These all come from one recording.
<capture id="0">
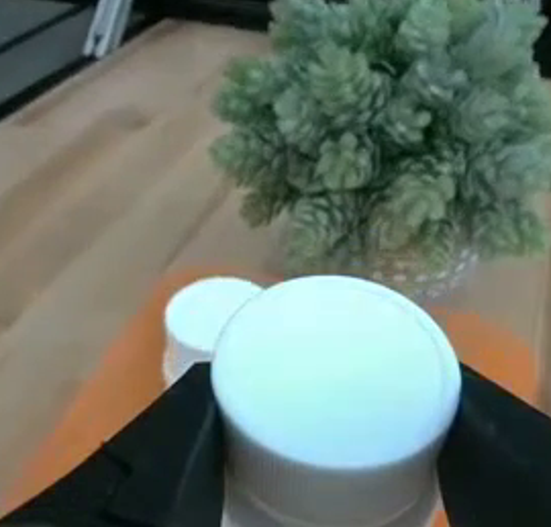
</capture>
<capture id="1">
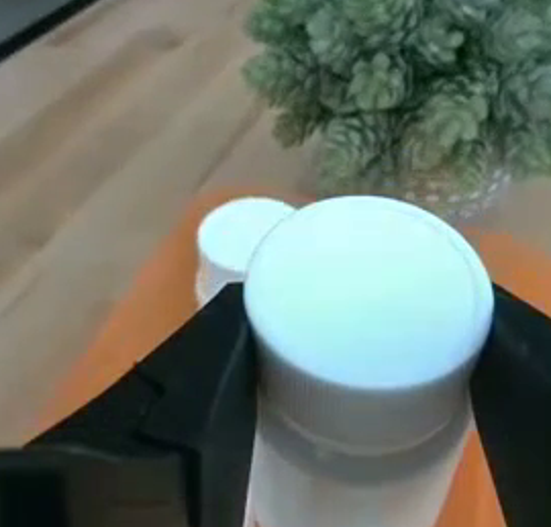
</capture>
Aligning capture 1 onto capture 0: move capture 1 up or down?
down

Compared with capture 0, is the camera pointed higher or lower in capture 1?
lower

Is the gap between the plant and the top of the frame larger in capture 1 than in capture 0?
no

